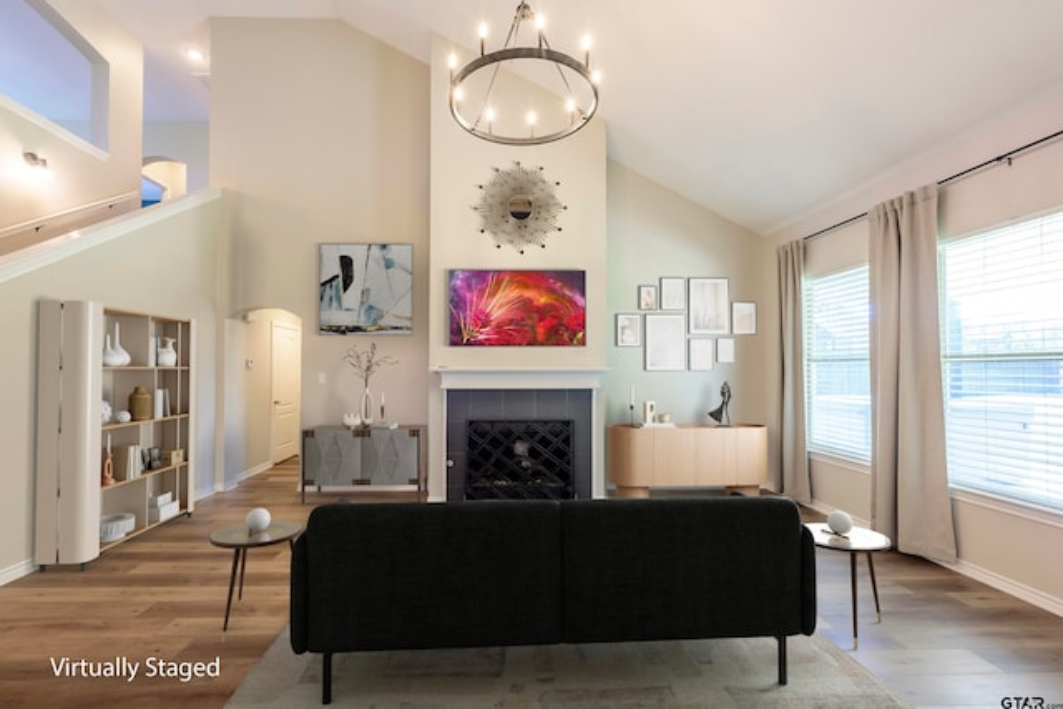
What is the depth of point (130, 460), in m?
4.18
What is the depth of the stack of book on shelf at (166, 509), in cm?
457.8
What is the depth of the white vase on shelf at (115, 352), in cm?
405.5
